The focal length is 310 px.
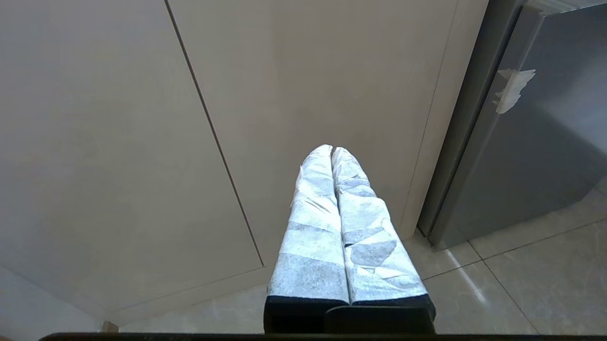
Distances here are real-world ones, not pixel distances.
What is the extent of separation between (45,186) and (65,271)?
0.309 m

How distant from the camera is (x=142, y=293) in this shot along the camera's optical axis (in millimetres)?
947

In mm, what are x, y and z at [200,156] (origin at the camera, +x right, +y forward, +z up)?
(-214, 632, 36)

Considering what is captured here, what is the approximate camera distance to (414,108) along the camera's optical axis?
0.720 metres

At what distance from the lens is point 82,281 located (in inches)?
32.05

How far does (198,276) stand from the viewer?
96.7 cm

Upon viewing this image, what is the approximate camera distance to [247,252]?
0.949 metres

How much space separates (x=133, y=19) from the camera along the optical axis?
42.7 cm

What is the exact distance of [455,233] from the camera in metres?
1.057

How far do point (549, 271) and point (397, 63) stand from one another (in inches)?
38.91

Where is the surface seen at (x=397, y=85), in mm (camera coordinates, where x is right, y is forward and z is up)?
(195, 653, 189)

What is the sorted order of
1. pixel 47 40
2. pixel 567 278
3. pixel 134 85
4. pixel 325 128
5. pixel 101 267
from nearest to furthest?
1. pixel 47 40
2. pixel 134 85
3. pixel 325 128
4. pixel 101 267
5. pixel 567 278

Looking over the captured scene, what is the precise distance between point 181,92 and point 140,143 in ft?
0.446

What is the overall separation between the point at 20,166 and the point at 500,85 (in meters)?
0.943

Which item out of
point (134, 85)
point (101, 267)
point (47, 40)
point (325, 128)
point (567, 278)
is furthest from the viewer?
point (567, 278)

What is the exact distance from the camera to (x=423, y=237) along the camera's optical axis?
1.167 m

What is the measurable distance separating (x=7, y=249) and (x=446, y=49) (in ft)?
3.382

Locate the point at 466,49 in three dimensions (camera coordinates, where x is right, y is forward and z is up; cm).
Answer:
(34.0, 64.5, 26.2)

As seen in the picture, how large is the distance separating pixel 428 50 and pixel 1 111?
0.744 metres

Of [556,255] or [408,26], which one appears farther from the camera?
[556,255]

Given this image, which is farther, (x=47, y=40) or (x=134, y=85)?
(x=134, y=85)

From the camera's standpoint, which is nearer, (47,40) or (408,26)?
(47,40)

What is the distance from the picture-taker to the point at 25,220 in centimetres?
62.6
